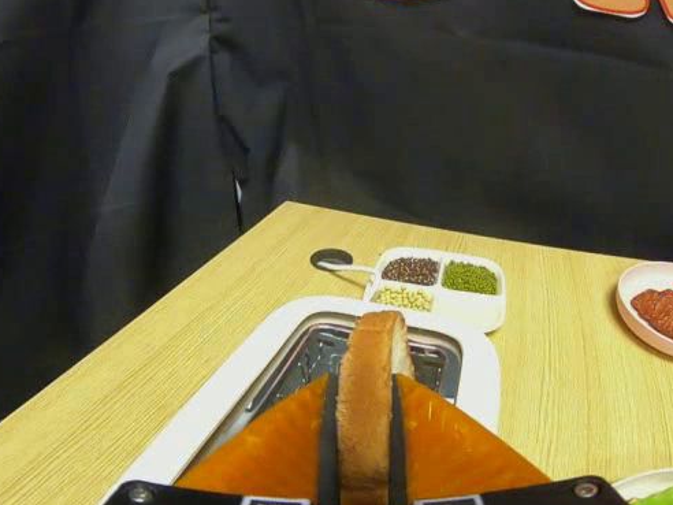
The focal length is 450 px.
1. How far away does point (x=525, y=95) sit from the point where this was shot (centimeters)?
~63.2 centimeters
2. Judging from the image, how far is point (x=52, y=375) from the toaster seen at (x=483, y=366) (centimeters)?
~84.7 centimeters
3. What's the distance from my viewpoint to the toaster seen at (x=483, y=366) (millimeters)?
~189 millimeters
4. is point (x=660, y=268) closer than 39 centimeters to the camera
no
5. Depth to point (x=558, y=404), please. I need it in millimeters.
~357 millimeters
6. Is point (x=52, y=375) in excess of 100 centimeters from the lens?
no
